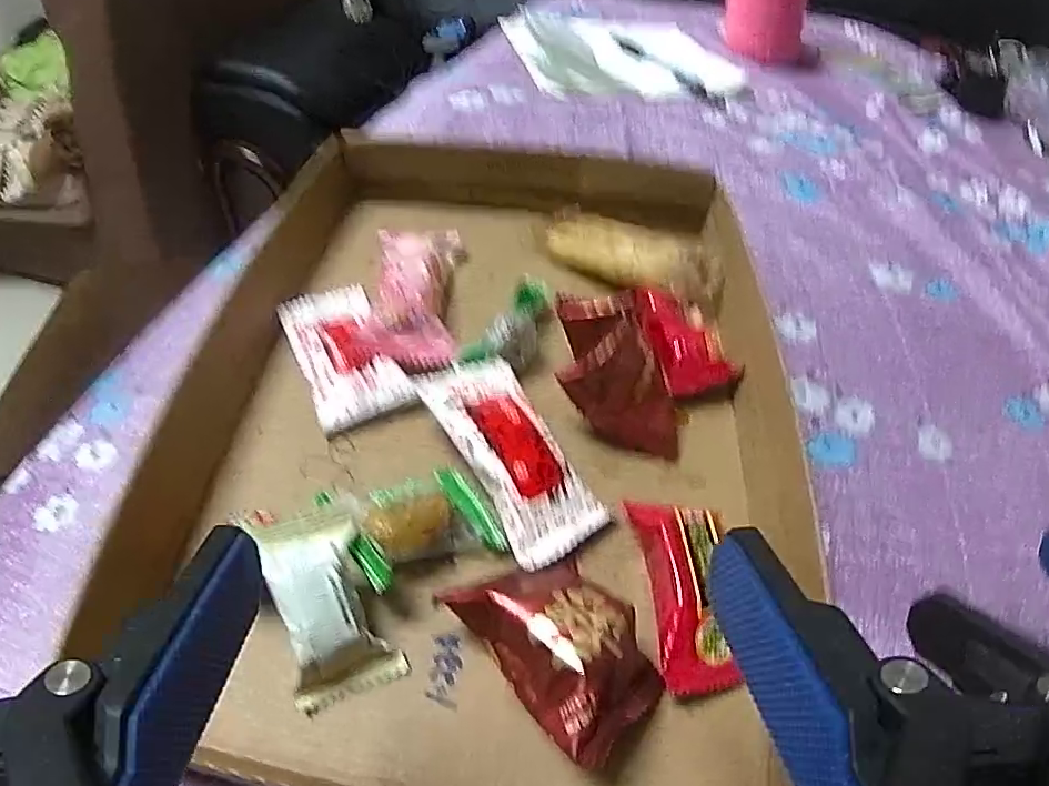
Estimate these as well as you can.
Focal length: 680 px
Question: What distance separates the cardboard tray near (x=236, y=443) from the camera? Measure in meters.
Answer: About 0.245 m

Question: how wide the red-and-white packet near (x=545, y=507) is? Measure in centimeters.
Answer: About 2.8 cm

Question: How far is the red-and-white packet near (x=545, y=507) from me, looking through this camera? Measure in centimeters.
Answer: About 21.4 cm

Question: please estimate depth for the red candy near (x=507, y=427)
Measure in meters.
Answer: About 0.224 m

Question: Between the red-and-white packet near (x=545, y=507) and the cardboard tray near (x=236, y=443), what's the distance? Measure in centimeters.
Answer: About 11.8 cm

